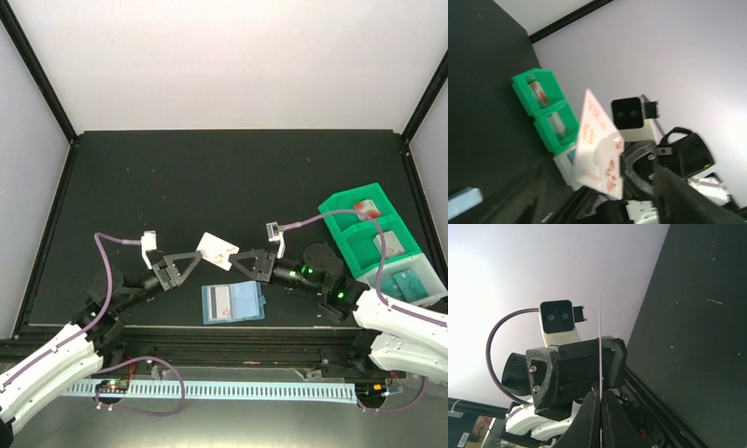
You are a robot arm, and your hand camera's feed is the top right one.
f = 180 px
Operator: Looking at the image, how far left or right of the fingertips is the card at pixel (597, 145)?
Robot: left by 0.001 metres
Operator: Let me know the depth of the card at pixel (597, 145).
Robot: 0.115 metres
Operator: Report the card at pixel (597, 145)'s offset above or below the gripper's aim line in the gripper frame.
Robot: up by 0.004 metres
